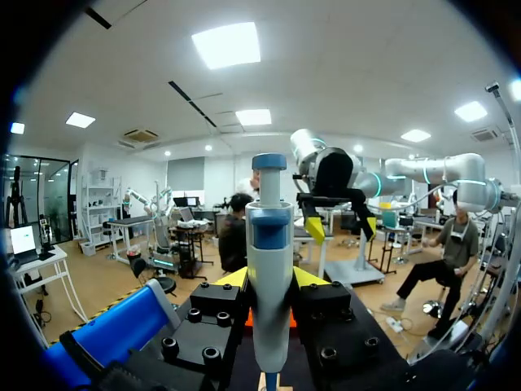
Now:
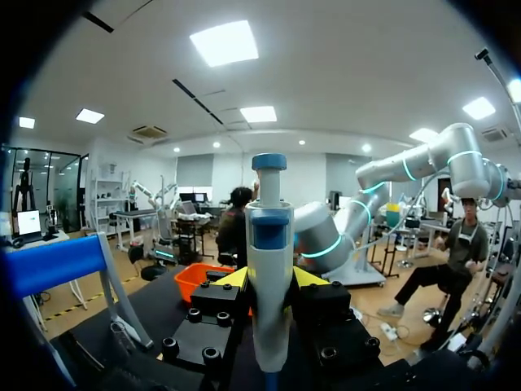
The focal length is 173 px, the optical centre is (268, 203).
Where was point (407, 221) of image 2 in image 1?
[401, 220]
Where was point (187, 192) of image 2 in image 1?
[179, 196]
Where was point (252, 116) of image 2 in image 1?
[247, 118]
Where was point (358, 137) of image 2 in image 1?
[351, 138]
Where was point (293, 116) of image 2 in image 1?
[287, 119]
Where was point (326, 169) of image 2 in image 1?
hidden
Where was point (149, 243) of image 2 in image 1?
[146, 252]
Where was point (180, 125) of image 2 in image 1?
[172, 129]
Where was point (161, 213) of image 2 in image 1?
[157, 221]
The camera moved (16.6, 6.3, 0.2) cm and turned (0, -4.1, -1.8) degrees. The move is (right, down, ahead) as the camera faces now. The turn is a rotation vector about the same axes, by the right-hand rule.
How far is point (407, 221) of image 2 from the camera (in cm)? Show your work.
Match in image 1: (401, 220)
Lens distortion: too large to triangulate
Depth ≈ 245.0 cm
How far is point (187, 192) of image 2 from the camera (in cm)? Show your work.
Match in image 1: (179, 196)
Lens distortion: too large to triangulate
Depth ≈ 566.6 cm
